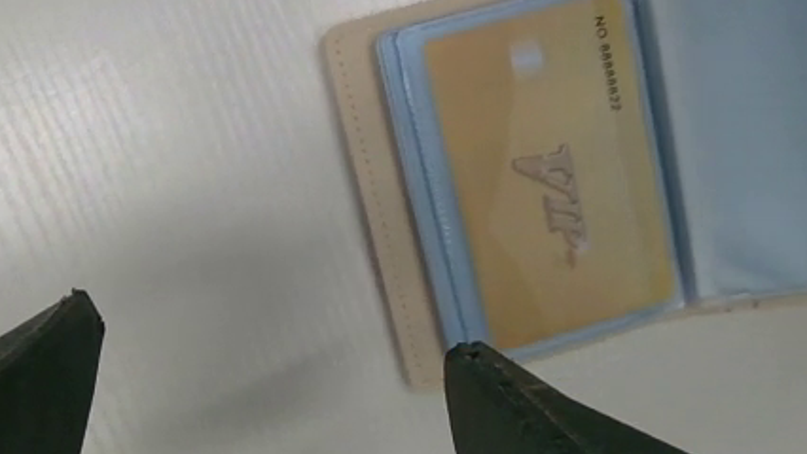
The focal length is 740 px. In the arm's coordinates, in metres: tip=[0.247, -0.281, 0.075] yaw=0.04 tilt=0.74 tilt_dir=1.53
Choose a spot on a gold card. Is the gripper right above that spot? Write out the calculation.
Gold card: at (538, 91)
Spot straight below the gripper: (258, 304)
Offset right in the image ≈ 0.074 m
Offset up in the image ≈ 0.058 m
Image right, in the arm's axes = (cos(yaw), sin(yaw)) = (cos(0.04), sin(0.04)) = (0.999, 0.040)
Image up, in the arm's axes = (-sin(yaw), cos(yaw)) = (-0.040, 0.999)
Move = offset right × image right + offset up × image up = 0.074 × (0.999, 0.040) + 0.058 × (-0.040, 0.999) = (0.072, 0.061) m
Target = tip + move = (0.247, -0.281) + (0.072, 0.061) = (0.319, -0.220) m
Length of the move = √(0.072² + 0.061²) = 0.094 m
Lined up (within 0.02 m)? 0.094 ≥ 0.02, so no
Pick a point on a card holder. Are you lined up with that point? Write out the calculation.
Card holder: at (626, 139)
Spot straight below the gripper: (258, 304)
Offset right in the image ≈ 0.099 m
Offset up in the image ≈ 0.046 m
Image right, in the arm's axes = (cos(yaw), sin(yaw)) = (cos(0.04), sin(0.04)) = (0.999, 0.040)
Image up, in the arm's axes = (-sin(yaw), cos(yaw)) = (-0.040, 0.999)
Move = offset right × image right + offset up × image up = 0.099 × (0.999, 0.040) + 0.046 × (-0.040, 0.999) = (0.097, 0.050) m
Target = tip + move = (0.247, -0.281) + (0.097, 0.050) = (0.344, -0.231) m
Length of the move = √(0.097² + 0.050²) = 0.109 m
Lined up (within 0.02 m)? 0.109 ≥ 0.02, so no
